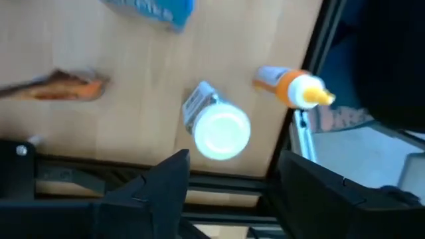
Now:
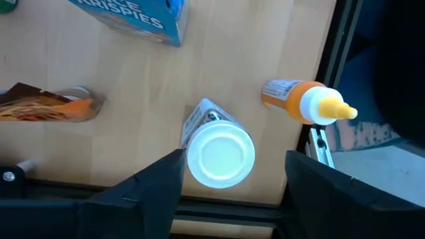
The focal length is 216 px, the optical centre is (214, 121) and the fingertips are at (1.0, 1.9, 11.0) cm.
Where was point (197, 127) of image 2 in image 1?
[200, 109]
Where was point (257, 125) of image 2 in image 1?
[249, 104]
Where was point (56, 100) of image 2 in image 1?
[78, 83]
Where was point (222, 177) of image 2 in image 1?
[223, 150]
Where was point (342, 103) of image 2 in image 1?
[323, 91]
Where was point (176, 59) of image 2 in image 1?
[177, 44]
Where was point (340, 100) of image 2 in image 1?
[322, 88]
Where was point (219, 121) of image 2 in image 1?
[220, 104]
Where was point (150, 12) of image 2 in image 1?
[165, 7]
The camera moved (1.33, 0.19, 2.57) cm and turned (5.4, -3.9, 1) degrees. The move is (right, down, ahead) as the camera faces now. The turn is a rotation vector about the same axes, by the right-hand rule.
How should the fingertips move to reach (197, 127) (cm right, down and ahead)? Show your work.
Same point in image 1: (200, 109)
Lens distortion: small
Corrected for the turn = (200, 109) rotated by (-5.4, 3.9, -1) degrees = (215, 130)
Parallax in x = 215 - 197 = 18 px
Pixels from centre = 215 - 214 = 1 px
Depth = (focal length * move right - pixels from centre * move ahead) / parallax = (216 * 1.33 - 1 * 2.57) / 18 = (287.28 - 2.57) / 18 = 284.71 / 18 = 15.8 cm
Right of the camera = (x - centre x) * depth / focal length = (197 - 214) * 15.8 / 216 = -1.2 cm
Down from the camera = (y - centre y) * depth / focal length = (127 - 121) * 15.8 / 216 = 0.4 cm
From the fingertips = (right, down, depth) - fingertips = (-1.2, 0.4, 15.8) - (1.0, 1.9, 11.0) = (-2.2, -1.5, 4.8) cm
Between the fingers? no
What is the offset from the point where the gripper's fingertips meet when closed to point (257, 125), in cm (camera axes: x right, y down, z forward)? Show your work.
Same point in image 1: (249, 104)
Lens distortion: small
Corrected for the turn = (249, 104) rotated by (-5.4, 3.9, -1) degrees = (264, 124)
Parallax in x = 264 - 257 = 7 px, too small to triangulate
Estimated depth ~ 25.2 cm
Right of the camera = (x - centre x) * depth / focal length = (257 - 214) * 25.2 / 216 = 5.0 cm
Down from the camera = (y - centre y) * depth / focal length = (125 - 121) * 25.2 / 216 = 0.5 cm
From the fingertips = (right, down, depth) - fingertips = (5.0, 0.5, 25.2) - (1.0, 1.9, 11.0) = (4.0, -1.4, 14.2) cm
Between the fingers? no
